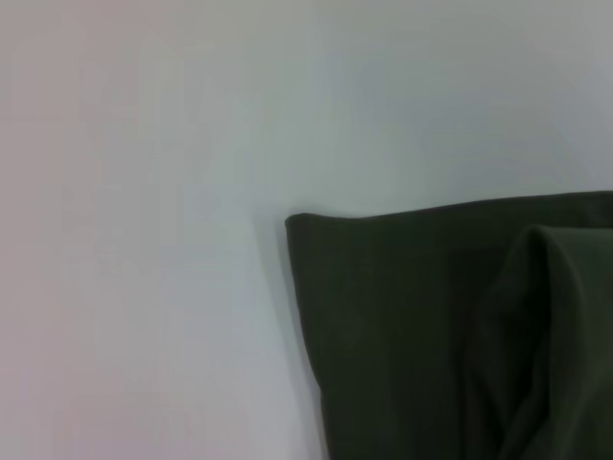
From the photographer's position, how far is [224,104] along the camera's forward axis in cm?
24.2

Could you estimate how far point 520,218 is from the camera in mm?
254

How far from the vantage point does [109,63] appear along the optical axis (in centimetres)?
23.7

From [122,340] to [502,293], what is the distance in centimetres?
13.9

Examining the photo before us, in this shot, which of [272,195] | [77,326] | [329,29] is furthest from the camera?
[329,29]

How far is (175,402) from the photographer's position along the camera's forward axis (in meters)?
0.195

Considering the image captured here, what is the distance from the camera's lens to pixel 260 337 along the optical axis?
21.0 cm

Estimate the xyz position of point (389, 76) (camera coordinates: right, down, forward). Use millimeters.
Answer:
(41, -73, 269)

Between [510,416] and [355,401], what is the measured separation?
0.055 metres

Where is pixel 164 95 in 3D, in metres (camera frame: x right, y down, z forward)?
(-0.055, -0.056, 0.238)

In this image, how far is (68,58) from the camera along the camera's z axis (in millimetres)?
234

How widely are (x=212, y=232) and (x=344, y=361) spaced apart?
0.225 feet

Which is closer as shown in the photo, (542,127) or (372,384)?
(372,384)

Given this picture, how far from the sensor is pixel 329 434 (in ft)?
0.669

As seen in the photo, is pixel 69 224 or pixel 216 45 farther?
pixel 216 45

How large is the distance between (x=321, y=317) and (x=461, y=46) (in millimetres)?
158

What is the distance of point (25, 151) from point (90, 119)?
2.7cm

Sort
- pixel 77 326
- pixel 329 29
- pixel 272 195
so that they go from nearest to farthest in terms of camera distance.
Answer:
pixel 77 326, pixel 272 195, pixel 329 29

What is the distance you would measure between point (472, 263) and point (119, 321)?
140 mm

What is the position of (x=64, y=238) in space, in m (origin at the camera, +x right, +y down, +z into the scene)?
(-0.083, 0.002, 0.207)

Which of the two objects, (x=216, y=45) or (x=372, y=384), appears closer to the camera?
(x=372, y=384)

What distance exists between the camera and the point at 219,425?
196mm

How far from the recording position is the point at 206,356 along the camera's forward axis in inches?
7.98
